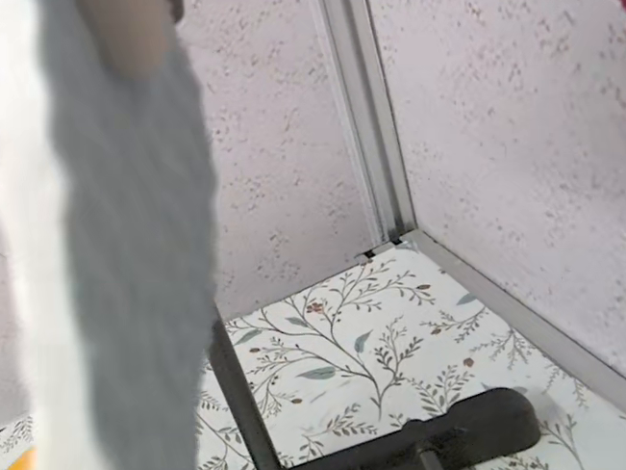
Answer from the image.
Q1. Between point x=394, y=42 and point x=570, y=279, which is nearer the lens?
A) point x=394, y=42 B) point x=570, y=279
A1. B) point x=570, y=279

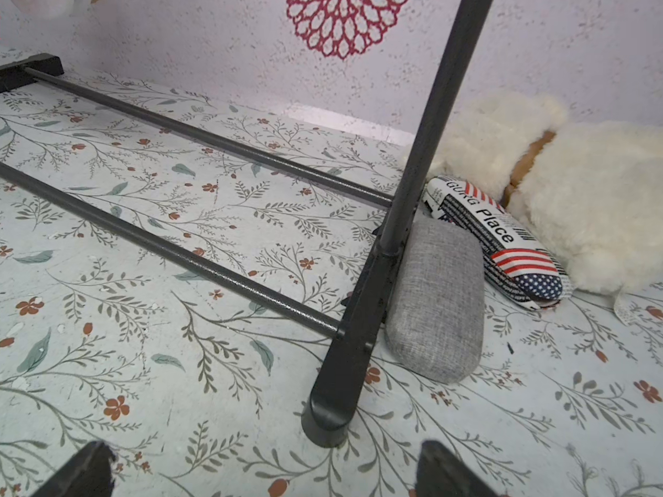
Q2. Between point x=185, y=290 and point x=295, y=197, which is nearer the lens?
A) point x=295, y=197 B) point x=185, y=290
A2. B) point x=185, y=290

